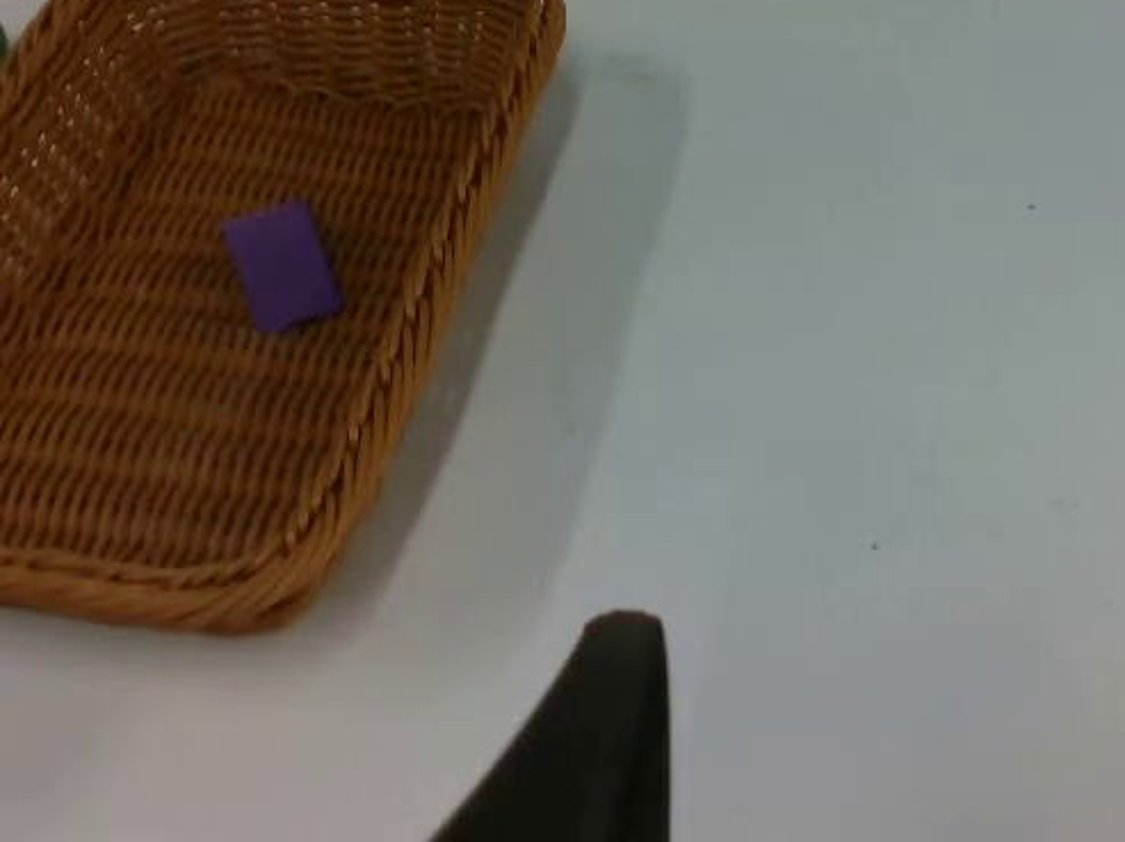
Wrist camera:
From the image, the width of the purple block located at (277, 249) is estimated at 2.9 centimeters.
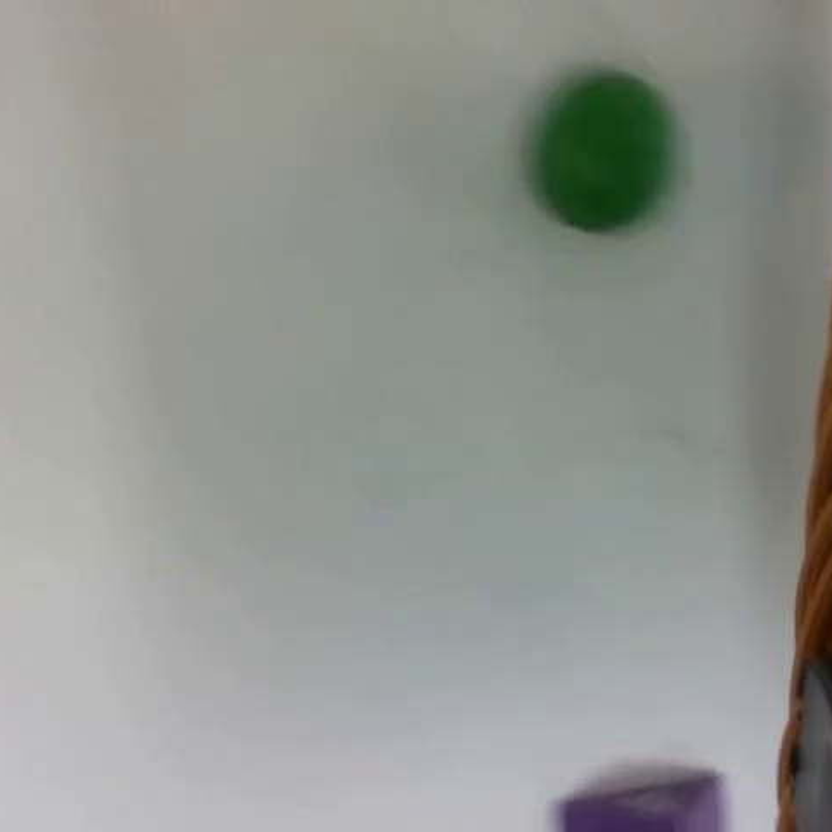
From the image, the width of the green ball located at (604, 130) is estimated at 4.4 centimeters.
